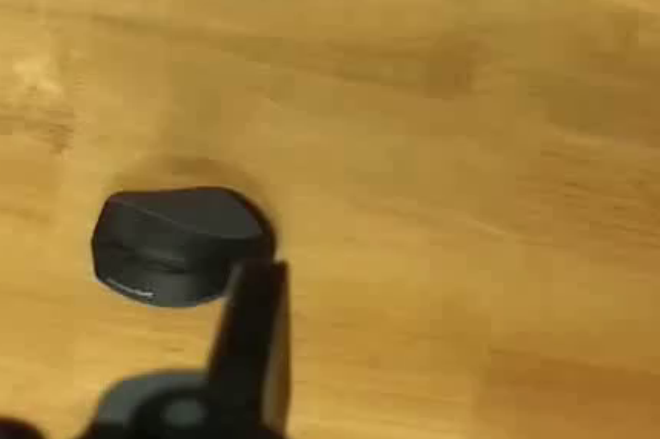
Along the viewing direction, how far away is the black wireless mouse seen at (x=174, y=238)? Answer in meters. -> around 0.629 meters
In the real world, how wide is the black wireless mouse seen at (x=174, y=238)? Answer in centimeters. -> around 6.6 centimeters
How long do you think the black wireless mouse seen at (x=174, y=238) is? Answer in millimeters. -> around 104 millimeters
